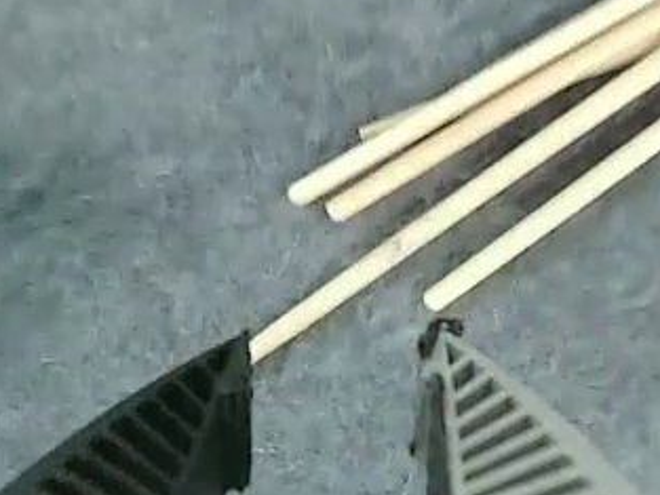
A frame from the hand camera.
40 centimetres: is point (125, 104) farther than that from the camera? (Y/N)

N

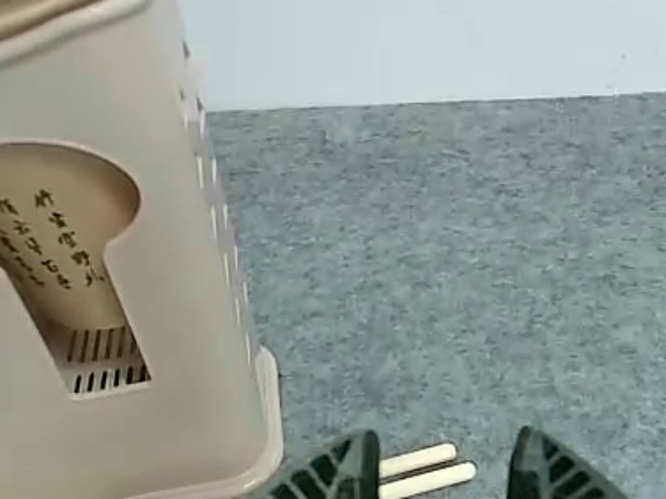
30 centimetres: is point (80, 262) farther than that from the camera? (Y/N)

N

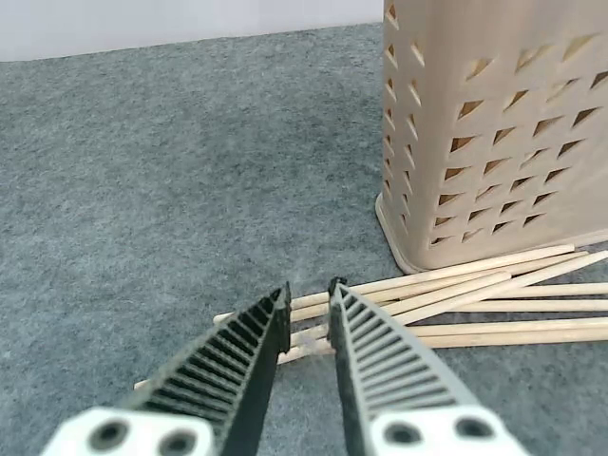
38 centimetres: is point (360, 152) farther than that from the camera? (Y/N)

N

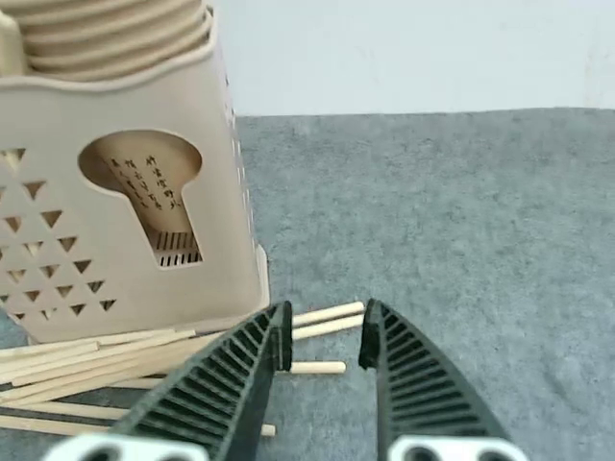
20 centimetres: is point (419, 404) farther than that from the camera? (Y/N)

N

